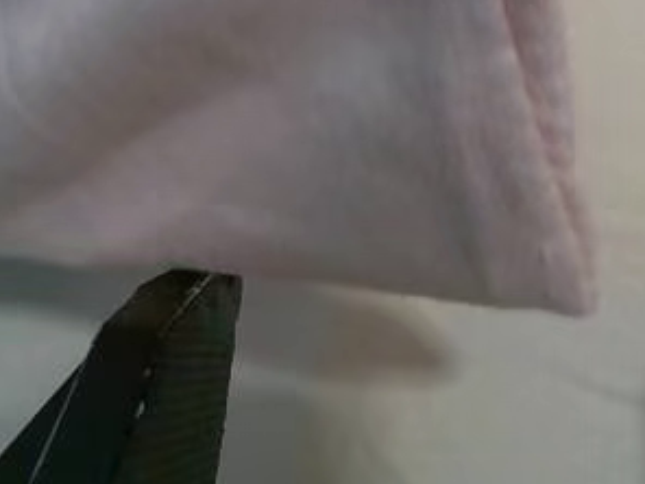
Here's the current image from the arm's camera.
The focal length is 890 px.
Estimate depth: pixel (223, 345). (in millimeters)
121mm
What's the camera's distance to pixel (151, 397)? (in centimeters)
8cm
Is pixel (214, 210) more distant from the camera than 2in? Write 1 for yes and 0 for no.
1
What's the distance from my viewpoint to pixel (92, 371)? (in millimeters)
86mm
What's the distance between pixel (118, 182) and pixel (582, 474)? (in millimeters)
78mm
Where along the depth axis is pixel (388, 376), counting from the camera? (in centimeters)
13cm
